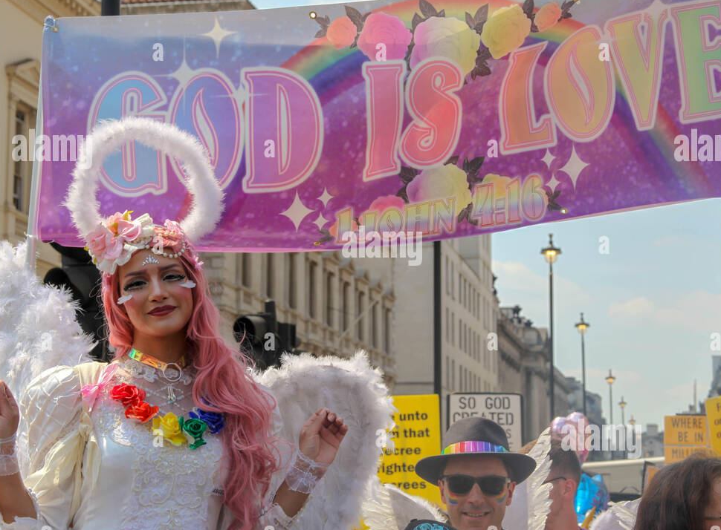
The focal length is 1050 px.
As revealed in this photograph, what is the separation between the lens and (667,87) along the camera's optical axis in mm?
4618

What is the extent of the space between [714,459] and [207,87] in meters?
2.83

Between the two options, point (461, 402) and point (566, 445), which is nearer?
point (566, 445)

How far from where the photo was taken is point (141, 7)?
33050mm

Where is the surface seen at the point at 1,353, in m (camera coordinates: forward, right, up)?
(3.67, -1.25, -0.31)

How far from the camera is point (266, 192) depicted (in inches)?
186

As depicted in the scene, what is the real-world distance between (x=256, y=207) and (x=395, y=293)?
174 ft

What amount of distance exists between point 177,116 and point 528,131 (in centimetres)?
161

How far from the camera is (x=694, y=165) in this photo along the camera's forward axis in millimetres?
4541

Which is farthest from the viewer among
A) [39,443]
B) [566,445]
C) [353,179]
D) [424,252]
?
[424,252]

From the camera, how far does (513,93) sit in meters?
4.81

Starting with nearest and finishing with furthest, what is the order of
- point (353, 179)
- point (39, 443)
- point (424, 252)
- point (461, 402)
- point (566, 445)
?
point (39, 443)
point (353, 179)
point (566, 445)
point (461, 402)
point (424, 252)

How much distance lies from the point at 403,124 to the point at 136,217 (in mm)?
1276

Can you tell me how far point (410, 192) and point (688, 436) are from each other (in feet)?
33.4

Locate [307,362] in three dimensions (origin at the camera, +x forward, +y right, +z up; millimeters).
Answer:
(3824, -193, -355)

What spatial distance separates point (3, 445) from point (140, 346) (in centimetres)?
66

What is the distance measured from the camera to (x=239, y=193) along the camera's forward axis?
15.5ft

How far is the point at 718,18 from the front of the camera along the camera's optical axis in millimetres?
4536

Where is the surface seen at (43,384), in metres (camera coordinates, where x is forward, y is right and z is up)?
(3.37, -1.01, -0.38)

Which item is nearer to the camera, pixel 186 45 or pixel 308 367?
pixel 308 367

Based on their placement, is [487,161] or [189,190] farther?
[487,161]

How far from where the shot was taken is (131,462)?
3.30m

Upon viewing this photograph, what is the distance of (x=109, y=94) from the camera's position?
4.85 m
